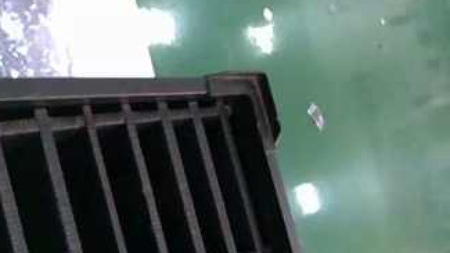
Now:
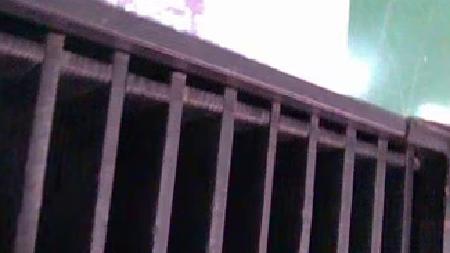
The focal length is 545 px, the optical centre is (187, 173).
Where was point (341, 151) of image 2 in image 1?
[159, 124]
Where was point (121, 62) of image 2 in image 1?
out of view
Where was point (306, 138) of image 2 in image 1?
[124, 125]
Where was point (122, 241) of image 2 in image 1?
out of view
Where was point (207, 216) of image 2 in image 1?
[58, 227]
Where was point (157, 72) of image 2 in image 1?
out of view
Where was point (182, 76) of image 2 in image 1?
out of view
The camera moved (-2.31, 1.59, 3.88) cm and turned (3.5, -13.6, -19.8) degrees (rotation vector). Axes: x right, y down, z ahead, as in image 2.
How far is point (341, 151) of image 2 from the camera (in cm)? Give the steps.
In image 1: (159, 124)
Lens distortion: small
Without the rotation = (159, 124) rotated by (-3.5, 13.6, 19.8) degrees = (300, 172)
Parallax in x = 300 - 341 = -41 px
Pixels from centre = 300 - 187 = 113 px
Depth = (focal length * move right - pixels from centre * move ahead) / parallax = (545 * (-2.31) - 113 * 3.88) / (-41) = (-1258.95 - 438.44) / (-41) = -1697.39 / (-41) = 41.4 cm
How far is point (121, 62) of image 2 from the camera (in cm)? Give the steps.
In image 1: out of view, so can't triangulate
Depth by eye ≈ 30.0 cm
